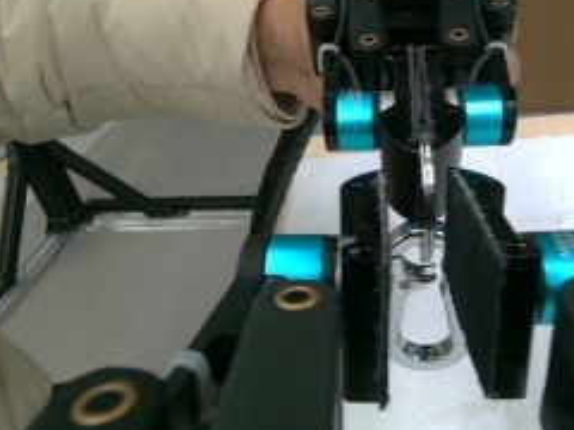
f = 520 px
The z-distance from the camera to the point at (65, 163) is 1556mm.
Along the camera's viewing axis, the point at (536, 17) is 1649mm out.
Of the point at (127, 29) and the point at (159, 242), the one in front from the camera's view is the point at (127, 29).
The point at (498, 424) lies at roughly 292mm from the camera.
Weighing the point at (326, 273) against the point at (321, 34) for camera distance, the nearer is the point at (326, 273).
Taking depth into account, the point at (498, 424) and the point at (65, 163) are 1486mm apart.
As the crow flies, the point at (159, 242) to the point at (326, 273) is 1547mm.
